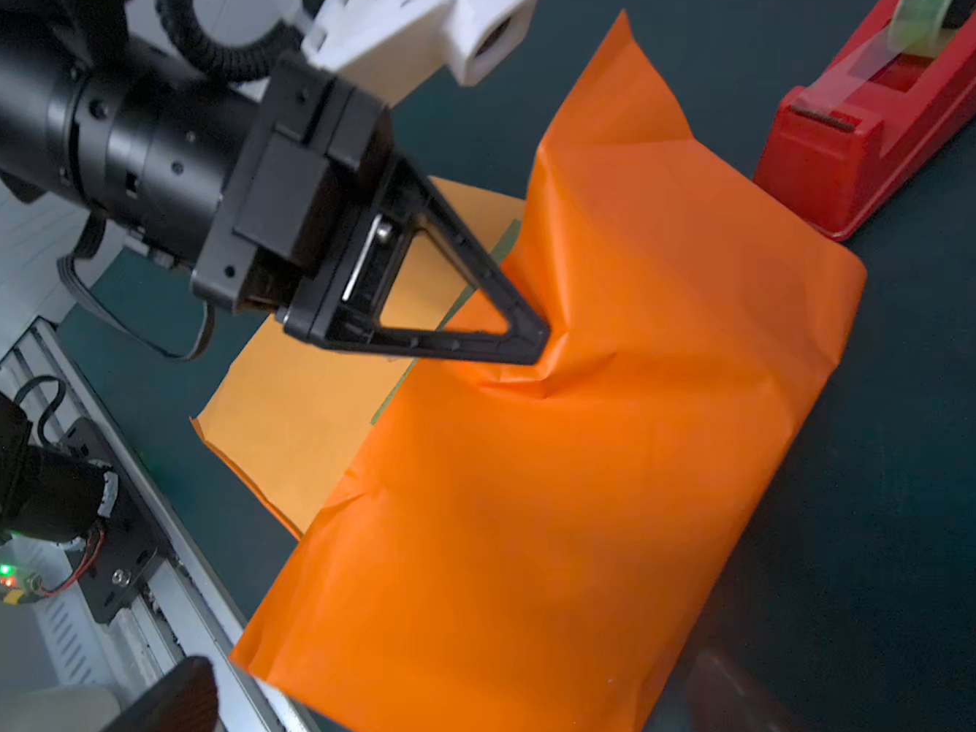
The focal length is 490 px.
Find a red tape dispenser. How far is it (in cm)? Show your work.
Location: (948, 37)
Edges: (861, 24), (962, 126)
Span in the image = sqrt((962 - 861)**2 + (126 - 24)**2) = 144 px
Actual span ~ 7.2 cm
Distance = focal length * actual span / span in the image = 490 * 7.2 / 144 = 24.5 cm
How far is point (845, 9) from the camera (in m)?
0.330
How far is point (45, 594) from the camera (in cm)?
39.4
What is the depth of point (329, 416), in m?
0.366
